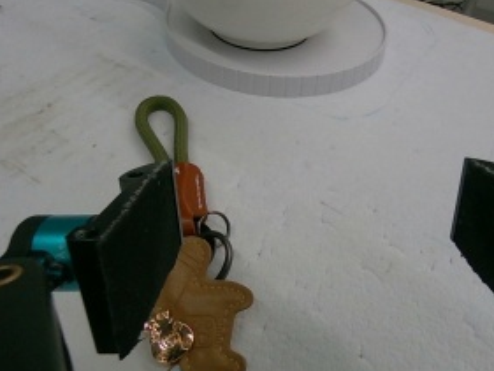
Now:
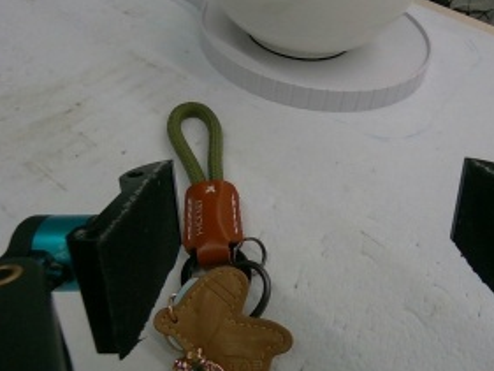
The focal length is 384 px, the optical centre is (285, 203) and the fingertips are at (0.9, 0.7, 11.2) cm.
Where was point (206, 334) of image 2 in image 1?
[173, 297]
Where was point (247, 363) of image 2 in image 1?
[211, 320]
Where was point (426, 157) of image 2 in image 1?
[383, 132]
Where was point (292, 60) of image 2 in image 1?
[254, 52]
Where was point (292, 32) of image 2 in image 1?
[252, 24]
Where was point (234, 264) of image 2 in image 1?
[198, 235]
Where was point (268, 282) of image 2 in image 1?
[229, 248]
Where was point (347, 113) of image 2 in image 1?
[307, 97]
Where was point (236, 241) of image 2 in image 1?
[200, 215]
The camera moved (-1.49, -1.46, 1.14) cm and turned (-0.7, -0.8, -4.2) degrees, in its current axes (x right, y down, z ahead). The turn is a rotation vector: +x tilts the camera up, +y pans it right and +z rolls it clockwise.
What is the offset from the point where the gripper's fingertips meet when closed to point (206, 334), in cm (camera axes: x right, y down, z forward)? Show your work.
In image 1: (173, 297)
Lens distortion: small
Corrected for the turn = (173, 297) rotated by (0.7, 0.8, 4.2) degrees = (173, 283)
Shift in y = 283 - 334 = -51 px
Pixels from centre = 283 - 203 = 80 px
Depth = (focal length * move down - pixels from centre * move ahead) / shift = (384 * (-1.46) - 80 * 1.14) / (-51) = (-560.64 - 91.2) / (-51) = -651.84 / (-51) = 12.8 cm
Right of the camera = (x - centre x) * depth / focal length = (206 - 285) * 12.8 / 384 = -2.6 cm
Down from the camera = (y - centre y) * depth / focal length = (334 - 203) * 12.8 / 384 = 4.4 cm
Offset = (right, down, depth) - fingertips = (-2.6, 4.4, 12.8) - (0.9, 0.7, 11.2) = (-3.5, 3.7, 1.6) cm
Between the fingers? no
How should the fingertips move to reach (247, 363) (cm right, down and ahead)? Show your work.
In image 1: (211, 320)
Lens distortion: small
Corrected for the turn = (211, 320) rotated by (0.7, 0.8, 4.2) degrees = (209, 309)
Shift in y = 309 - 363 = -54 px
Pixels from centre = 309 - 203 = 106 px
Depth = (focal length * move down - pixels from centre * move ahead) / shift = (384 * (-1.46) - 106 * 1.14) / (-54) = (-560.64 - 120.84) / (-54) = -681.48 / (-54) = 12.6 cm
Right of the camera = (x - centre x) * depth / focal length = (247 - 285) * 12.6 / 384 = -1.2 cm
Down from the camera = (y - centre y) * depth / focal length = (363 - 203) * 12.6 / 384 = 5.2 cm
Offset = (right, down, depth) - fingertips = (-1.2, 5.2, 12.6) - (0.9, 0.7, 11.2) = (-2.1, 4.5, 1.4) cm
Between the fingers? no
